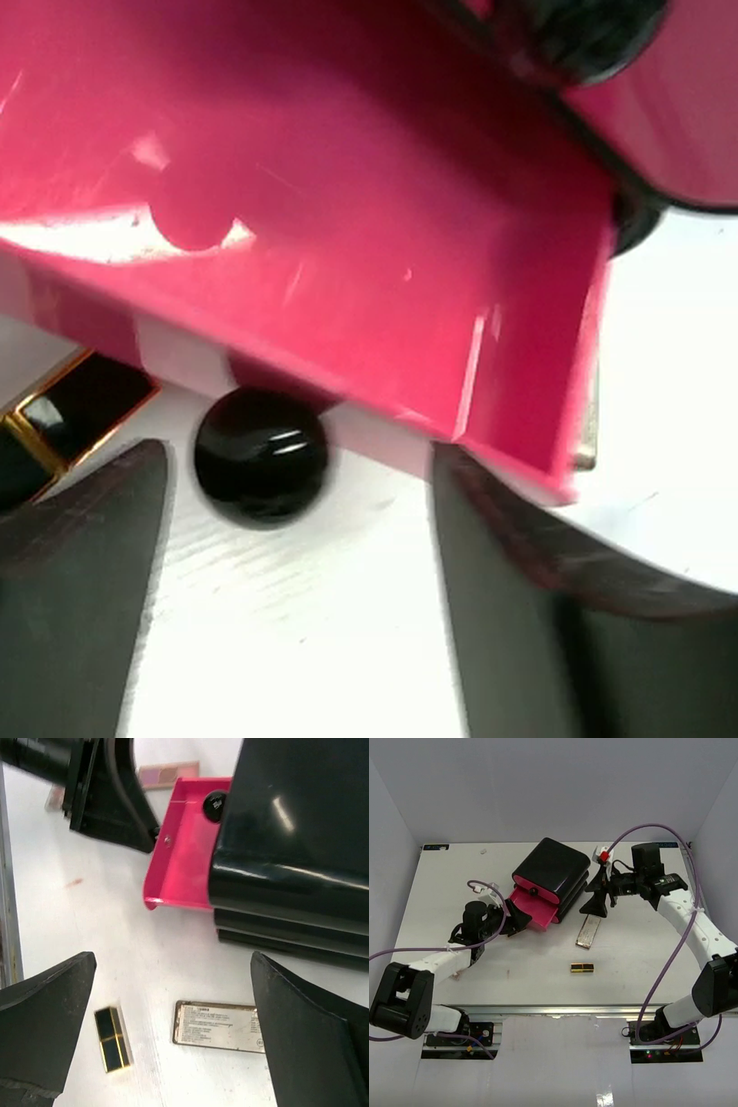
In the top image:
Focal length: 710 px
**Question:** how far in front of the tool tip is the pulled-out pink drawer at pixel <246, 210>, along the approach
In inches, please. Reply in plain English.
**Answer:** The pulled-out pink drawer at pixel <246, 210>: 2.5 in.

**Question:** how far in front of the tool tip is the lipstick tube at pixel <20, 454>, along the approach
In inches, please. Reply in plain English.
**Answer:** The lipstick tube at pixel <20, 454>: 0.7 in.

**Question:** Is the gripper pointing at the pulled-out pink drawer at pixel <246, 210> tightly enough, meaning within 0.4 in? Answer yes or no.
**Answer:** No.

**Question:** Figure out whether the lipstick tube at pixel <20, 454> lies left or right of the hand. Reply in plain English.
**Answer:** Easy: left.

